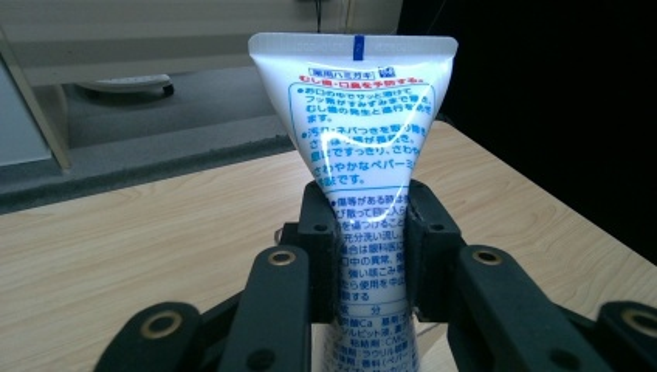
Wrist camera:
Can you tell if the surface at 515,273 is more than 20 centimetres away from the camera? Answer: No.
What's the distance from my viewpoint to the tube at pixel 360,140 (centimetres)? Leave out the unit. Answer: 9.2
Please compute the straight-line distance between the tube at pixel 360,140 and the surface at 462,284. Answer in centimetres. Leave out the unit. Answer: 4.4
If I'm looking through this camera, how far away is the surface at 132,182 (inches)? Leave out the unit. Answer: 49.3
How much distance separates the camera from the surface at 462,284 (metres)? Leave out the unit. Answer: 0.071
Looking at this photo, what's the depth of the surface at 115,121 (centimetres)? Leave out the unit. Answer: 153.4
